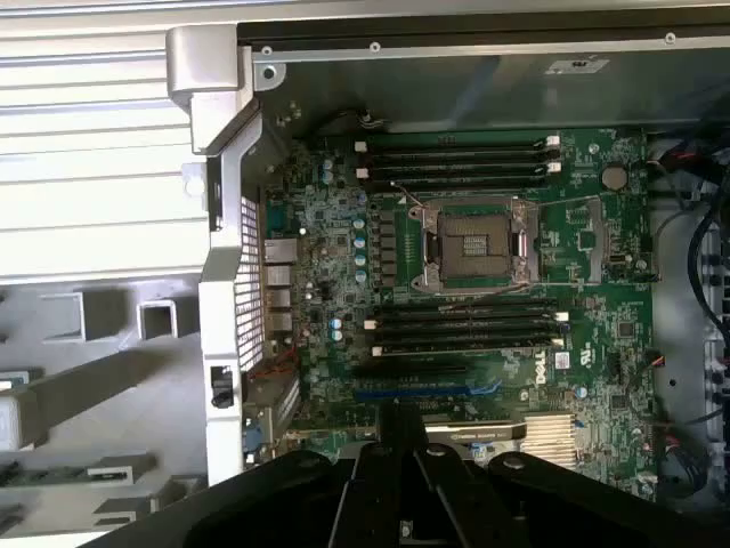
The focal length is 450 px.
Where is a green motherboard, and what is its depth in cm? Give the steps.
Pixel: (472, 276)
Edges: (291, 320), (652, 313)
Apparent size = √((652 - 291)² + (320 - 313)²) = 361 px
Actual size ≈ 29.4 cm
Distance = focal length · actual size / apparent size = 450 · 29.4 / 361 = 36.6 cm
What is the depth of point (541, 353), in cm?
36.6
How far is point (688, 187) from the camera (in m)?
0.38
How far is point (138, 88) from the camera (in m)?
0.37
